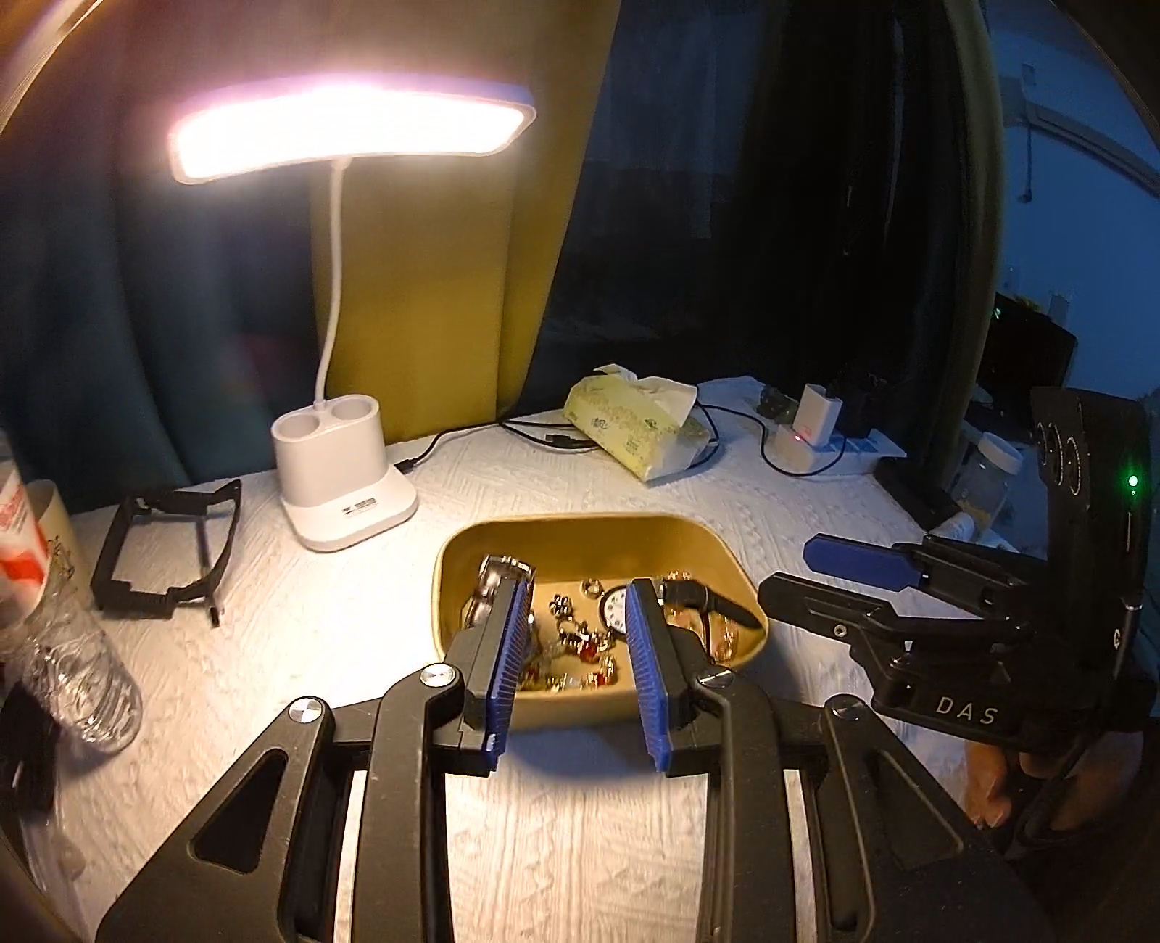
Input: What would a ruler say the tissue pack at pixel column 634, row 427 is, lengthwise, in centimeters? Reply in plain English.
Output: Based on the photo, the length of the tissue pack at pixel column 634, row 427 is estimated at 13.4 cm.
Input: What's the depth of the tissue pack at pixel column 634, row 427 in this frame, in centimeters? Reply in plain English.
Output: Relative to the camera, the tissue pack at pixel column 634, row 427 sits at a depth of 38.1 cm.
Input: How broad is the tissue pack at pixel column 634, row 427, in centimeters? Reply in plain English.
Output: The span of the tissue pack at pixel column 634, row 427 from edge to edge is 9.1 cm.
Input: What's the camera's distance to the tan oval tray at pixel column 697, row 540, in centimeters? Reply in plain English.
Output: The distance between the lens and the tan oval tray at pixel column 697, row 540 is 26.8 cm.
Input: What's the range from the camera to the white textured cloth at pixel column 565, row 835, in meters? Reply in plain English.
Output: The white textured cloth at pixel column 565, row 835 is at a depth of 0.152 m.
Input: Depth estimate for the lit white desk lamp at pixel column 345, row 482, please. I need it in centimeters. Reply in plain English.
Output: Along the camera's viewing axis, the lit white desk lamp at pixel column 345, row 482 is 31.2 cm out.
